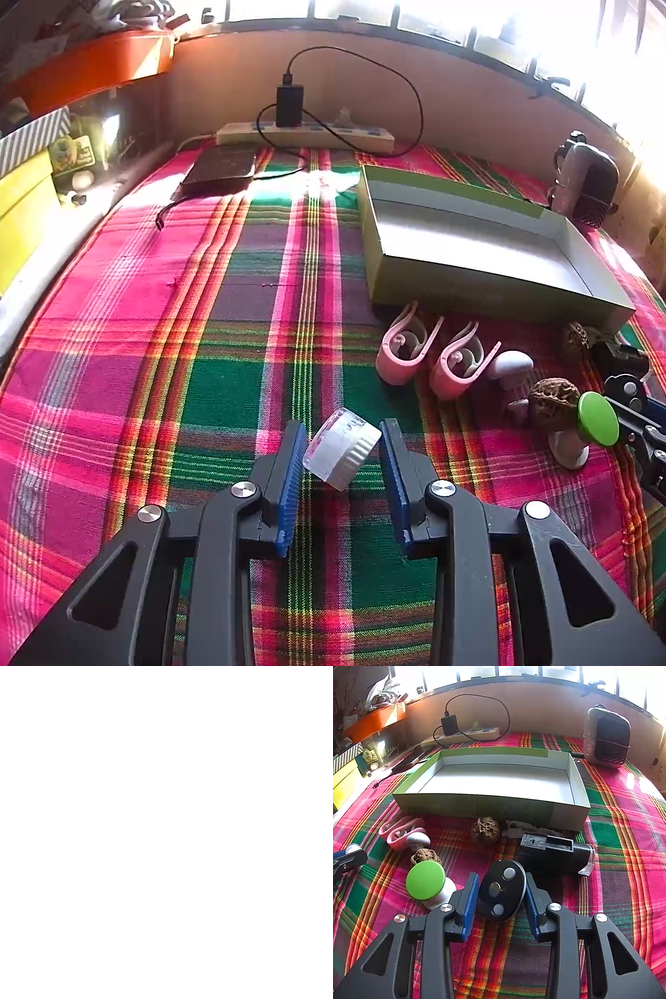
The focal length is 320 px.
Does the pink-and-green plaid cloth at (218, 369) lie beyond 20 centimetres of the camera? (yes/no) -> No.
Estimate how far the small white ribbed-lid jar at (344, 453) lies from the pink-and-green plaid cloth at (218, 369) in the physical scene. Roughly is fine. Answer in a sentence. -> The distance from the pink-and-green plaid cloth at (218, 369) to the small white ribbed-lid jar at (344, 453) is 8 centimetres.
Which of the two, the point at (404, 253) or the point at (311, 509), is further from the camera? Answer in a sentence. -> Between the point at (404, 253) and the point at (311, 509), the object deeper in the scene is the point at (404, 253).
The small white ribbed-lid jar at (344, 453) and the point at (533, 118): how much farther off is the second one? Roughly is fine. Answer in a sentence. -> The difference in camera distance, the point at (533, 118) minus the small white ribbed-lid jar at (344, 453), is 32 centimetres.
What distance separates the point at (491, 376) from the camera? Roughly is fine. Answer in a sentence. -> From the lens, the point at (491, 376) is about 15 centimetres away.
